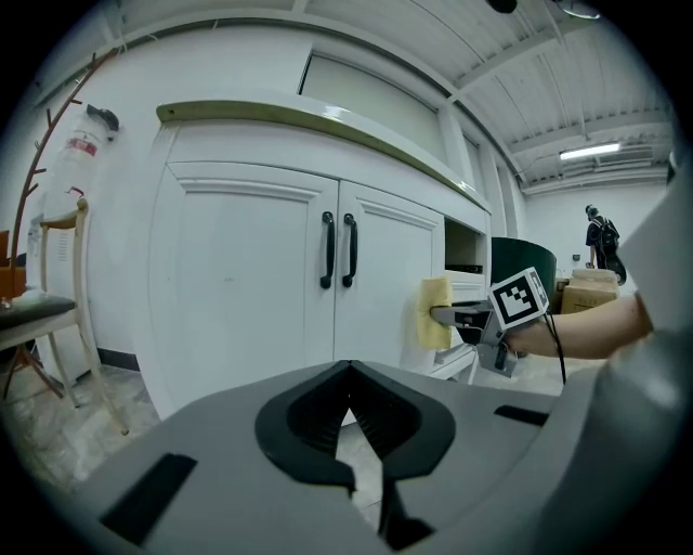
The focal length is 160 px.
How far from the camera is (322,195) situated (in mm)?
251

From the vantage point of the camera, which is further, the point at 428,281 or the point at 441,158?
the point at 441,158

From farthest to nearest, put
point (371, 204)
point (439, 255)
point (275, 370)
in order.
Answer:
point (439, 255) → point (371, 204) → point (275, 370)

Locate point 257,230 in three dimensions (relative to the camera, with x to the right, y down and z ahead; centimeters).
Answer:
(-12.9, -7.0, 21.6)

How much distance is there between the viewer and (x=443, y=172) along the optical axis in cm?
35.2

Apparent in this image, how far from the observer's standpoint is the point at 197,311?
18.4 cm

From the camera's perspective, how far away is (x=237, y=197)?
20.0 centimetres

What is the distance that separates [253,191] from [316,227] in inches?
4.37

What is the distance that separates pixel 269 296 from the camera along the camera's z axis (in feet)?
0.747

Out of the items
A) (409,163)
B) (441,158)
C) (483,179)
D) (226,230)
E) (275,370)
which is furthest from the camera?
(483,179)

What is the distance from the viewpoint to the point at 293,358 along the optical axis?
0.245 meters

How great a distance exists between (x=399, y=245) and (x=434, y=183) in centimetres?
22.1

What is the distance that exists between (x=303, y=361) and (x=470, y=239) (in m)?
0.716

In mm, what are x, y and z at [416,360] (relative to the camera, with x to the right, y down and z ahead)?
(175, 205, 363)

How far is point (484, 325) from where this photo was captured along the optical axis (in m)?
0.207

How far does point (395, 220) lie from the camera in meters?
0.315

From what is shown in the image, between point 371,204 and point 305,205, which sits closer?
point 305,205

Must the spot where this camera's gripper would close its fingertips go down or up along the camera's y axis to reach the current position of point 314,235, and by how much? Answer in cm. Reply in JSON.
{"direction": "up", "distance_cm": 12.0}

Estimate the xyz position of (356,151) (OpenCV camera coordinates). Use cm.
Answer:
(2.1, -24.6, 27.0)

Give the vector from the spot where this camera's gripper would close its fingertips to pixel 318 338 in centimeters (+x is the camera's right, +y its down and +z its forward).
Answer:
(-5.3, 4.8, 15.1)

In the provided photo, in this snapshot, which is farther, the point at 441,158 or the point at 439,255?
the point at 441,158

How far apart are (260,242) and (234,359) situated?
183 mm

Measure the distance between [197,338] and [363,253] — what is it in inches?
11.88

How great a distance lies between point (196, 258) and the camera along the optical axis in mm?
182

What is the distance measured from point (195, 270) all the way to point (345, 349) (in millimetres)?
273

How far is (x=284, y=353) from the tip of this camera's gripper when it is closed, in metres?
0.181

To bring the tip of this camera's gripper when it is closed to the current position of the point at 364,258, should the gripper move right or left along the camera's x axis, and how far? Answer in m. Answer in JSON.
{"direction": "right", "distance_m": 0.025}
